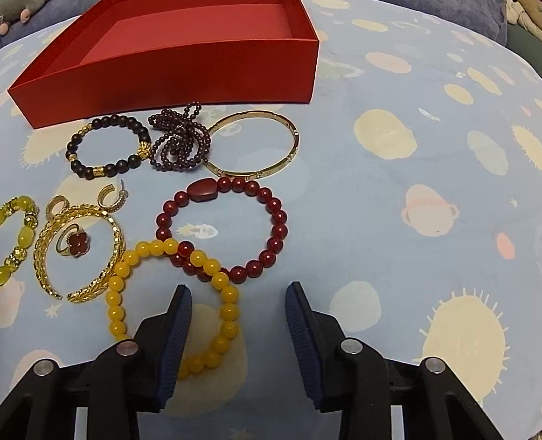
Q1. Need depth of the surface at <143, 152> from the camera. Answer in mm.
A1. It's about 162 millimetres away.

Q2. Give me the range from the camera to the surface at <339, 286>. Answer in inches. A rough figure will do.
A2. Approximately 5 inches.

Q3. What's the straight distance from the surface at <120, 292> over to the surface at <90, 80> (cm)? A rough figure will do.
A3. It comes to 15 centimetres.

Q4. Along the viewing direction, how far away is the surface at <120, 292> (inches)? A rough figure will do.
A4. Looks like 5 inches.

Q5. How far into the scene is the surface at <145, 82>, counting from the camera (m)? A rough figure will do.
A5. Maybe 0.17 metres.

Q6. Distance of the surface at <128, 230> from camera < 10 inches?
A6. Yes.

